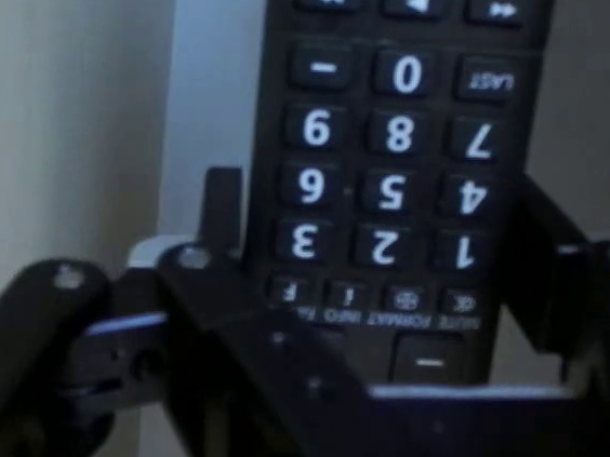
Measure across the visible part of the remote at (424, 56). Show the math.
Actual size ≈ 4.9 cm
Edge pixels: (262, 40), (541, 68)
Apparent size = sqrt((541 - 262)^2 + (68 - 40)^2) = 280 px
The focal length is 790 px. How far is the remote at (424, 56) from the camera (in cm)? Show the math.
Depth = focal length * actual size / apparent size = 790 * 4.9 / 280 = 13.8 cm
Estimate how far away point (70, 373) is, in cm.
10.8
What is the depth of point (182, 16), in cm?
30.3
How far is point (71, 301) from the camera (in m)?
0.110
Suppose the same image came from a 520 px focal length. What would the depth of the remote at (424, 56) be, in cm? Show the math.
Depth = focal length * actual size / apparent size = 520 * 4.9 / 280 = 9.1 cm
